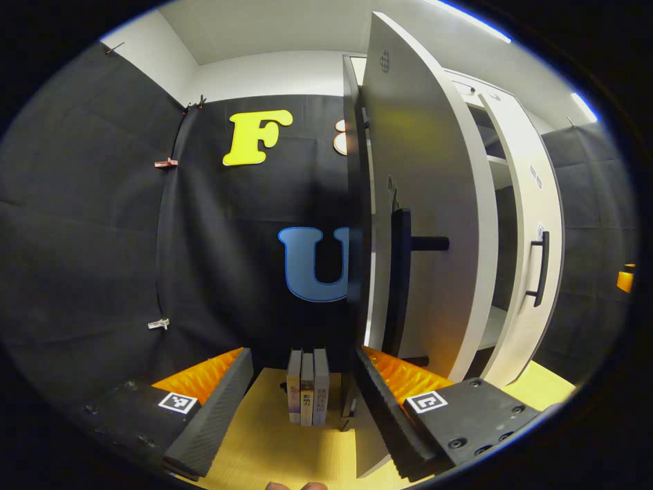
Question: Please report the distance between the lens and pixel (276, 396). Measure in cm. Roughly is fine.
Answer: 58

Question: distance camera pixel (170, 218)
Measure in cm. Roughly is fine.
Answer: 69

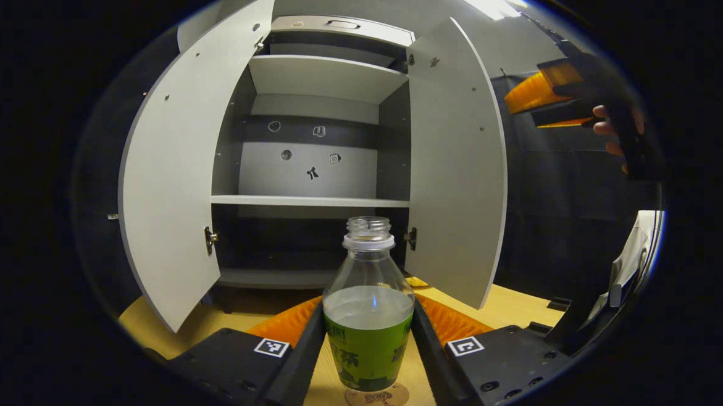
Question: Please report the distance between the lens and the bottle at pixel (368, 306). Measure in cm. Roughly is fine.
Answer: 10

Question: distance camera pixel (464, 226)
Measure in cm. Roughly is fine.
Answer: 31

